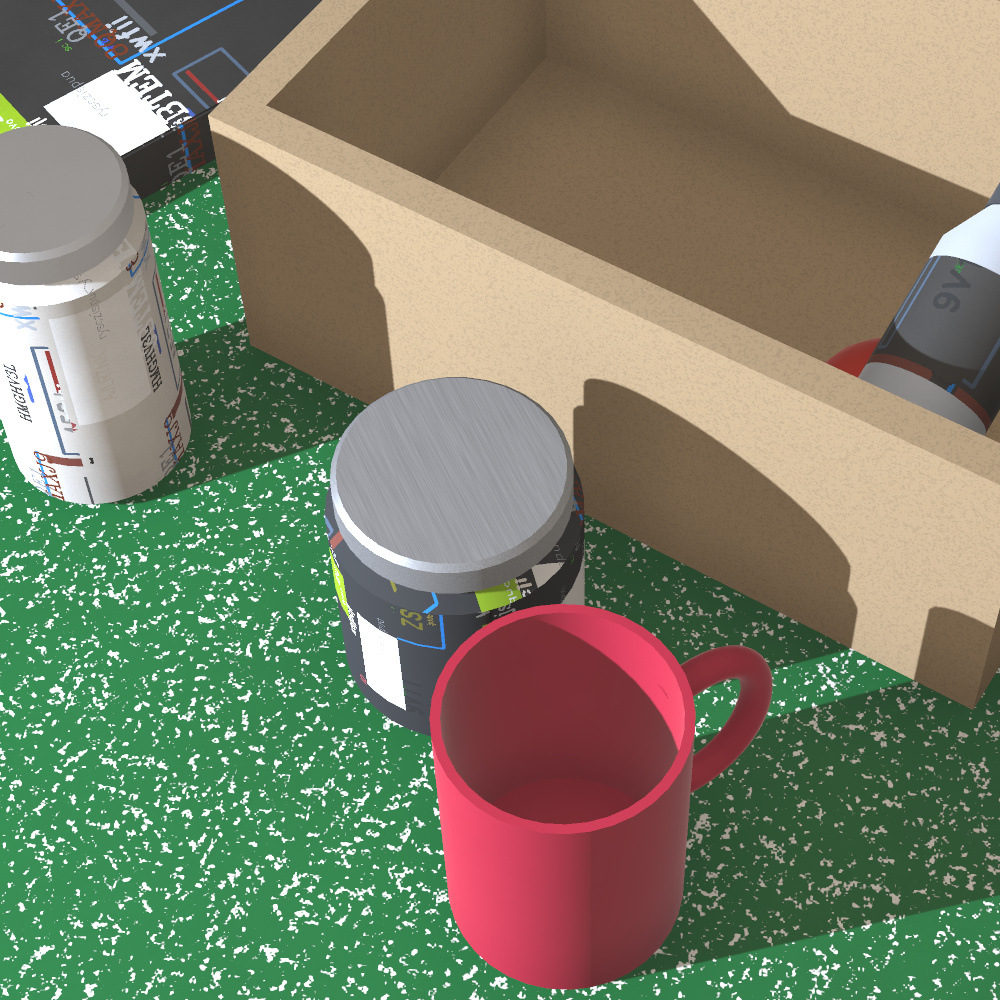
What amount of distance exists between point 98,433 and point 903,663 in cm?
28.3

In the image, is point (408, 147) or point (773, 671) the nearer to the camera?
point (773, 671)

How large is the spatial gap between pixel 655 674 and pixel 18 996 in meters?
0.23

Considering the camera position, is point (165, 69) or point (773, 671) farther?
point (165, 69)

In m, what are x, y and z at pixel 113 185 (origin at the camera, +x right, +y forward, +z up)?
(-0.123, 0.739, 0.100)

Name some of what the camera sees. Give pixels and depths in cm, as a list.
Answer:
- jar [83, 323]: 74.8 cm

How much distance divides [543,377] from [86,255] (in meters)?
0.15

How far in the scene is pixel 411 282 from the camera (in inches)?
30.62

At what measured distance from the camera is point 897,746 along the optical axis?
76.3cm

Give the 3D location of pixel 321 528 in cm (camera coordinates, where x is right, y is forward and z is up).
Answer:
(-6.3, 82.2, -1.0)

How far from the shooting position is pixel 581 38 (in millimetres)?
933

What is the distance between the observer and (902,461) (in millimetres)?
694

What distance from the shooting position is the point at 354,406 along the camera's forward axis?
854 mm

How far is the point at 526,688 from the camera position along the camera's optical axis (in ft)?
2.32

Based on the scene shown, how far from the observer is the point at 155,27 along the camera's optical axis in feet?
3.08

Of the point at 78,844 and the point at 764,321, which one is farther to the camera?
the point at 764,321

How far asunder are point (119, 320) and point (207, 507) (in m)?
0.10

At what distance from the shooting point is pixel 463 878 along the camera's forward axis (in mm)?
689
